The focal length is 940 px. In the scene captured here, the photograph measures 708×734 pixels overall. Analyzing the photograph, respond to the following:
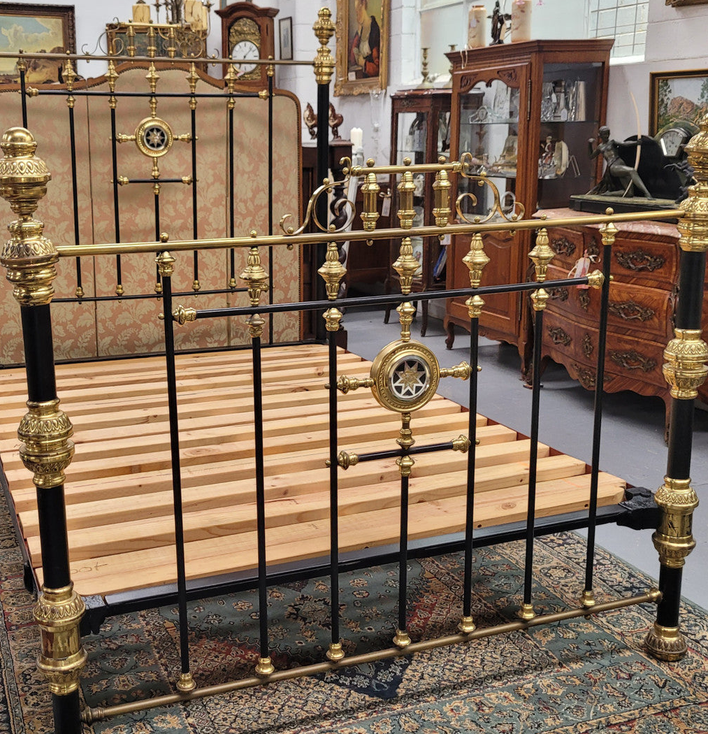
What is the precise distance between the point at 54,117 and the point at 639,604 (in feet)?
9.45

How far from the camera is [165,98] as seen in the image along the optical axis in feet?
13.0

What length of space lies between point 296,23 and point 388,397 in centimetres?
777

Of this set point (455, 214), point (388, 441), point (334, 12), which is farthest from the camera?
point (334, 12)

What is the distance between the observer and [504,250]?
5.66 m

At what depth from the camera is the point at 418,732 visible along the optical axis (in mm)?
2146

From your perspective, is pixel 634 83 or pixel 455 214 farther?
pixel 455 214

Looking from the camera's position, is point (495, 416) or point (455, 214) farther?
point (455, 214)

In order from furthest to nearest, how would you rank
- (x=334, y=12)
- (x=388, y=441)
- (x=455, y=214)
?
(x=334, y=12) > (x=455, y=214) > (x=388, y=441)

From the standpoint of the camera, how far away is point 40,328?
5.82 feet

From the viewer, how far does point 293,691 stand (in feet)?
7.66

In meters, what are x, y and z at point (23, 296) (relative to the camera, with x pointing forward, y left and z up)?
(1.75, 0.62, 0.13)

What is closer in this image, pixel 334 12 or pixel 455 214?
pixel 455 214

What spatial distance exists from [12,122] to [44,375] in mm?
2360

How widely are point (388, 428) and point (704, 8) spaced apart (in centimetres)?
296

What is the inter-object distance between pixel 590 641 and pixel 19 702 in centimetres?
149

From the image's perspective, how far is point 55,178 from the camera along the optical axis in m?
3.87

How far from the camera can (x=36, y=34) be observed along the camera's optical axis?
30.2 ft

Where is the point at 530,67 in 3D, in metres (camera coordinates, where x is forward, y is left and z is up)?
(5.27, -0.98, 1.67)

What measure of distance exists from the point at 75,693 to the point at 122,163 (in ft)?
8.47

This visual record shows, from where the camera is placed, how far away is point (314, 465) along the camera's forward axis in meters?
2.75

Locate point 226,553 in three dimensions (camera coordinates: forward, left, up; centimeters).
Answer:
(223, 30, -45)

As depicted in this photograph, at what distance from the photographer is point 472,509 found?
2.30m
